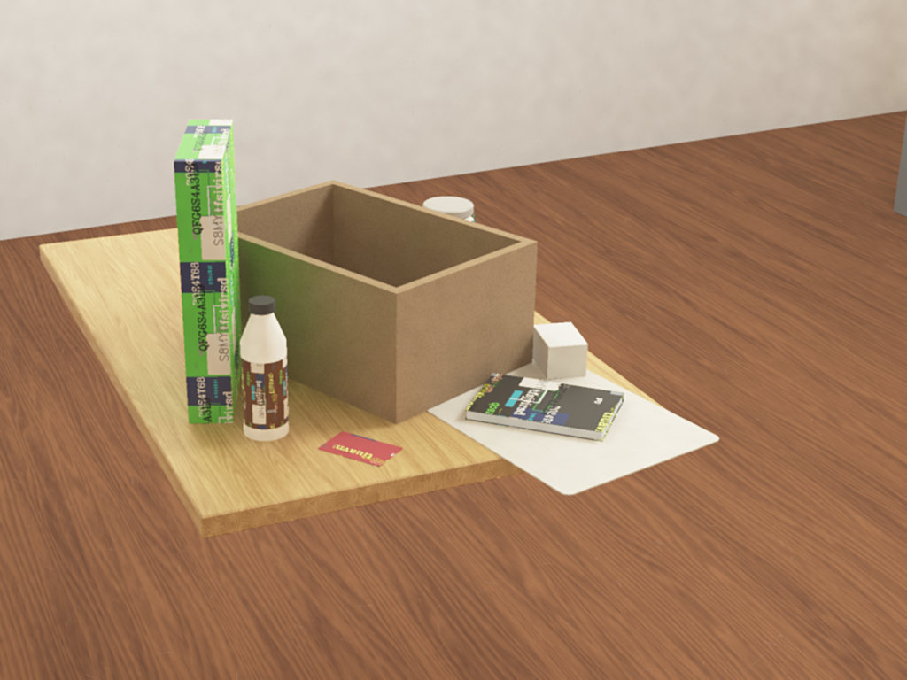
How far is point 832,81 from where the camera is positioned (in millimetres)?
6024

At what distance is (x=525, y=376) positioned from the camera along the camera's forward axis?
1.938 meters

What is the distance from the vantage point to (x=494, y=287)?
1.873 meters

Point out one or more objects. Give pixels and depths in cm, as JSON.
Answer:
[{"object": "bottle", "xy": [264, 373], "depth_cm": 172.5}, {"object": "book", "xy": [546, 406], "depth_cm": 182.5}]

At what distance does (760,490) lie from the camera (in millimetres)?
3190

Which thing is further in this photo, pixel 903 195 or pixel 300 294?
pixel 903 195

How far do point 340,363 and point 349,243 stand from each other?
34.3 cm

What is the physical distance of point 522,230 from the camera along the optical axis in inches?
187.00

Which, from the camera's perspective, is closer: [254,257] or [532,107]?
[254,257]

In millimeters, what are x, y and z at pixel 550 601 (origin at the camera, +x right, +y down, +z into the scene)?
(181, 489, 2780)

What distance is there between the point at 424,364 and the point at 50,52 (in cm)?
302.0

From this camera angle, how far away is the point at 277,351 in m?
1.723

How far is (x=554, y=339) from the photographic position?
1.934 meters

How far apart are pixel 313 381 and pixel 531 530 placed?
48.27 inches

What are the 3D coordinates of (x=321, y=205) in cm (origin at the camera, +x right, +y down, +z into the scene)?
(-18.9, -19.2, 212.4)

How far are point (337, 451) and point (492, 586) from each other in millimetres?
1157

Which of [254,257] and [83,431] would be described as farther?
[83,431]

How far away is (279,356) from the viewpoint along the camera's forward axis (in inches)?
68.00
